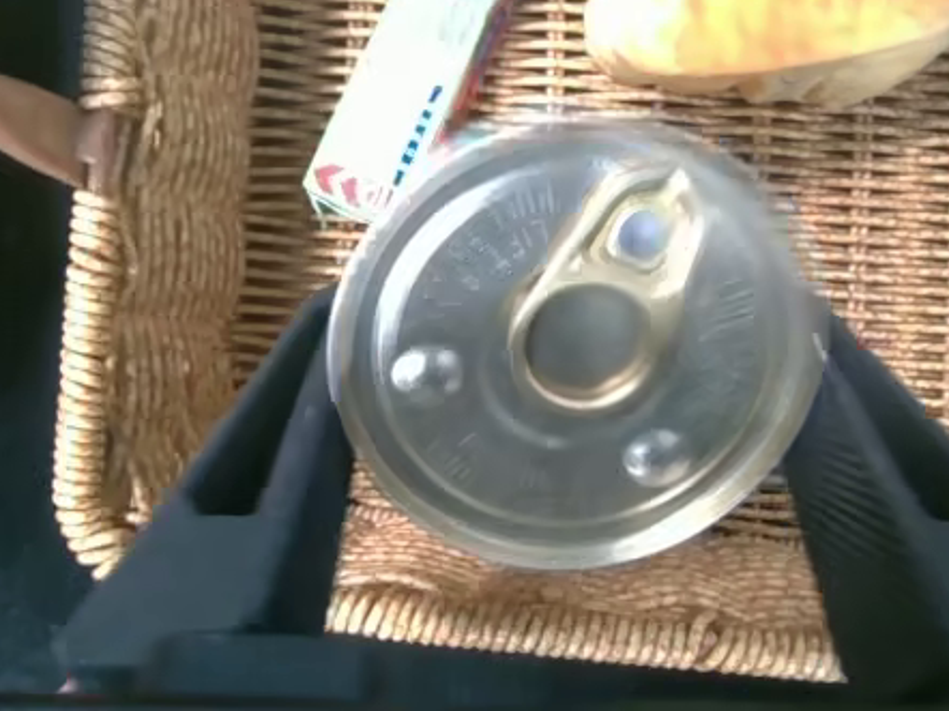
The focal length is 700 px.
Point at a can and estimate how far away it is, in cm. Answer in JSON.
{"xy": [574, 340], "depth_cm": 9.3}
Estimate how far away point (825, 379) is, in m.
0.098
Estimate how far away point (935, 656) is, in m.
0.069
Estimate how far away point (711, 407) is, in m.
0.096
